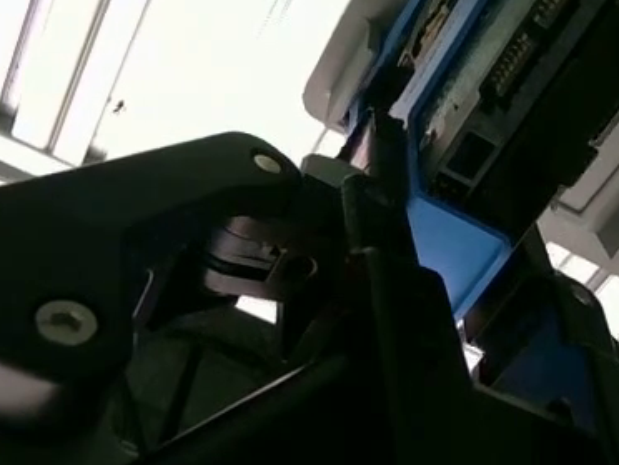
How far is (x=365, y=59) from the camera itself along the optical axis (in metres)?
0.252

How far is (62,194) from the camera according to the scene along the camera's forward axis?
0.085 meters

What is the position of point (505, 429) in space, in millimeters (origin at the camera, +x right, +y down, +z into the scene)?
(25, 25, 83)

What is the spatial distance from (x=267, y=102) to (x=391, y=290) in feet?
0.698

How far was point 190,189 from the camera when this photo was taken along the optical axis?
0.315 feet

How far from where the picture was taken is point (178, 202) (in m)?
0.093

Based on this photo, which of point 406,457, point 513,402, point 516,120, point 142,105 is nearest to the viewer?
point 406,457

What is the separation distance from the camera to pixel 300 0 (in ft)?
0.869

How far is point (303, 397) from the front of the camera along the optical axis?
78mm

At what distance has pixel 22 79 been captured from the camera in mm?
294

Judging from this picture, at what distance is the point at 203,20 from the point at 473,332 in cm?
19.1

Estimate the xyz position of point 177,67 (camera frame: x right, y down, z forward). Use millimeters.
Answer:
(-55, -69, 285)

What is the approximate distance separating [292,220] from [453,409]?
0.045 meters

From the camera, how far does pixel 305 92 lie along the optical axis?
0.278 m

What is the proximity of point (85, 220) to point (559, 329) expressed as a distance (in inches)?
2.98

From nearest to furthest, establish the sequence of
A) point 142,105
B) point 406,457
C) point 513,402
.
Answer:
1. point 406,457
2. point 513,402
3. point 142,105

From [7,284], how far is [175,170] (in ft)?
0.110

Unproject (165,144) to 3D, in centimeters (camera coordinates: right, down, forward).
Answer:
(-6.3, -3.9, 30.3)

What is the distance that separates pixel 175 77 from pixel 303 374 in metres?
0.228

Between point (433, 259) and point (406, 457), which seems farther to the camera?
point (433, 259)

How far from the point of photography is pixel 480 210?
0.389 feet

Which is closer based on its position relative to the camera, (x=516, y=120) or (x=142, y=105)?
(x=516, y=120)

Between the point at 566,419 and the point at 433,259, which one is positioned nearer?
the point at 566,419
